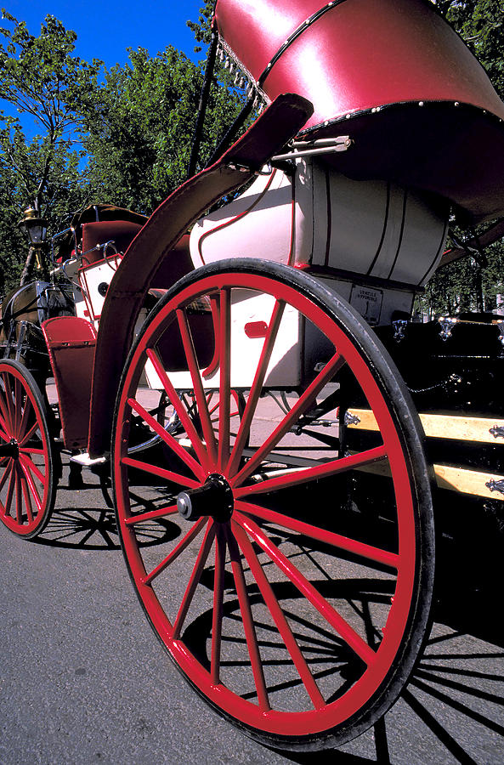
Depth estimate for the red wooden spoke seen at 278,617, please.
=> 1.24 meters
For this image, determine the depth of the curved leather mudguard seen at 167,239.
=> 1.64 meters
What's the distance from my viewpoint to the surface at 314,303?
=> 1.16 meters
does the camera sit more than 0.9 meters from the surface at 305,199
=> Yes
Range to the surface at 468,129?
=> 1.38 meters
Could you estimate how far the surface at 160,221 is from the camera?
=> 1.58 meters
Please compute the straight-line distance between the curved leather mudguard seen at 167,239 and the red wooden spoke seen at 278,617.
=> 0.98 meters
